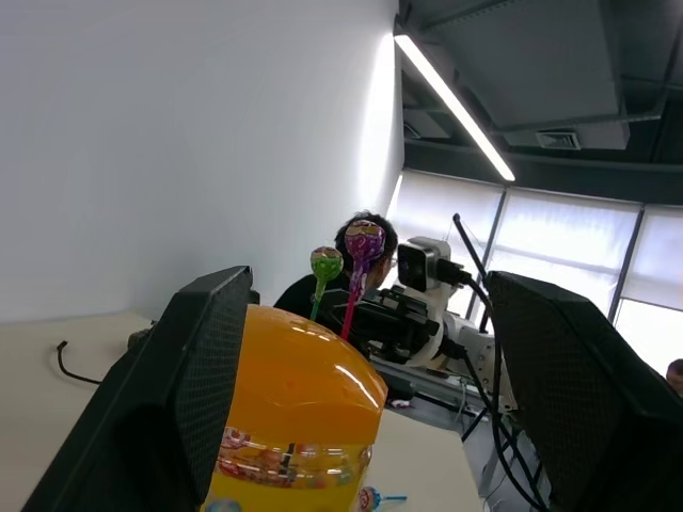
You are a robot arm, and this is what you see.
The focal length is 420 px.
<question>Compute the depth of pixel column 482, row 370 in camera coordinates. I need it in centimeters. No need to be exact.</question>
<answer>Approximately 44 cm.</answer>
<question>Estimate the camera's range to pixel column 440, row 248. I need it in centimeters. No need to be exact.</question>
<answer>Roughly 41 cm.</answer>
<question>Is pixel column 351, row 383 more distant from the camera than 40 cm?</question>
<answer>no</answer>
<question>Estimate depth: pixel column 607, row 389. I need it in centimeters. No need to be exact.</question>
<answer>Roughly 6 cm.</answer>
